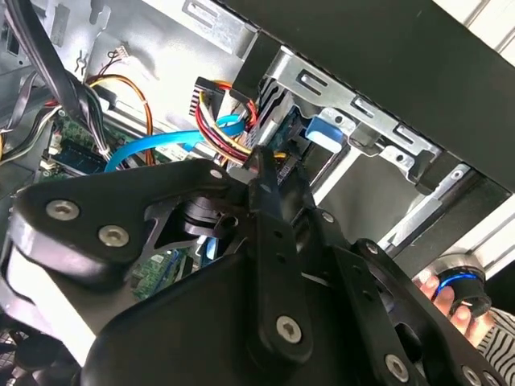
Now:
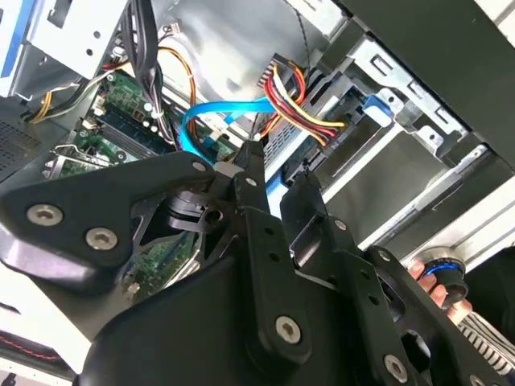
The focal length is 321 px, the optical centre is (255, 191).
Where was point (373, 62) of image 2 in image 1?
[301, 79]
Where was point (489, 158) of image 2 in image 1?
[474, 180]
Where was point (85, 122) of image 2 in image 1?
[43, 163]
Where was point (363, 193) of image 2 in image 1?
[345, 214]
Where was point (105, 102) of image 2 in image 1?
[62, 139]
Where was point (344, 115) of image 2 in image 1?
[287, 142]
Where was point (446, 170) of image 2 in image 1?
[423, 196]
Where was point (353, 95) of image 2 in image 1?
[298, 116]
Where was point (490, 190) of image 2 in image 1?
[481, 218]
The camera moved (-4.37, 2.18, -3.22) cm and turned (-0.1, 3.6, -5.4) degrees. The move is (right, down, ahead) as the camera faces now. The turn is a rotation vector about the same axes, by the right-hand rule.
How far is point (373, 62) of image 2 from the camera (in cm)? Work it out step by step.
Same point in image 1: (301, 79)
Lens distortion: small
Corrected for the turn = (301, 79) rotated by (0.1, -3.6, 5.4) degrees = (291, 83)
Parallax in x = 291 − 373 = -82 px
Pixels from centre = 291 − 255 = 36 px
Depth = (focal length × move right − pixels from centre × move ahead) / parallax = (321 × (-4.37) − 36 × (-3.22)) / (-82) = (-1402.77 − (-115.92)) / (-82) = -1286.85 / (-82) = 15.7 cm
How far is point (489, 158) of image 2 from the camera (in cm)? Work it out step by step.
Same point in image 1: (474, 180)
Lens distortion: small
Corrected for the turn = (474, 180) rotated by (0.1, -3.6, 5.4) degrees = (446, 199)
Parallax in x = 446 − 489 = -43 px
Pixels from centre = 446 − 255 = 191 px
Depth = (focal length × move right − pixels from centre × move ahead) / parallax = (321 × (-4.37) − 191 × (-3.22)) / (-43) = (-1402.77 − (-615.02)) / (-43) = -787.75 / (-43) = 18.3 cm
